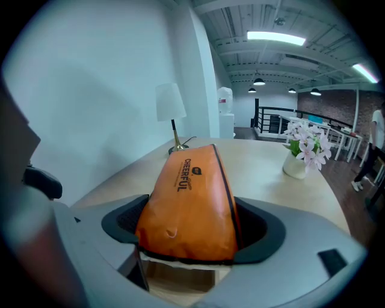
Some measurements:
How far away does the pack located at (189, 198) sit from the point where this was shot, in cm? 7.7 cm
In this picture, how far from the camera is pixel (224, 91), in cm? 127.9 cm
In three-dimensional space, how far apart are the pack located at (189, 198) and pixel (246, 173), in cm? 32.4 cm
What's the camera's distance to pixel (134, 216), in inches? 2.8 in
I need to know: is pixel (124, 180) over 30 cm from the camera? yes
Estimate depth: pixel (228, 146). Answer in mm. 542 mm
